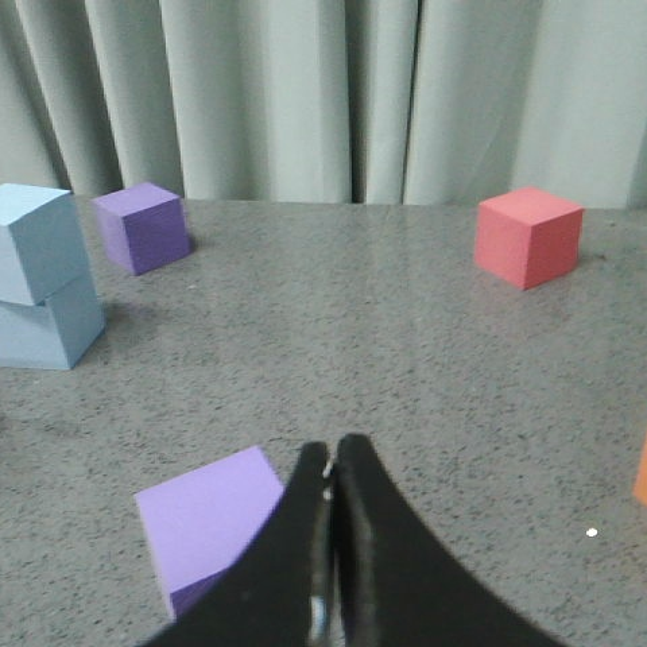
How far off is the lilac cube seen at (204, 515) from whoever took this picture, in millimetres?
292 mm
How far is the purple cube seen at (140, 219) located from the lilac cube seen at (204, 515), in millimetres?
368 mm
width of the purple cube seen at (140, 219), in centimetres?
8.0 cm
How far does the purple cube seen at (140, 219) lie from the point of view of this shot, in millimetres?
597 mm
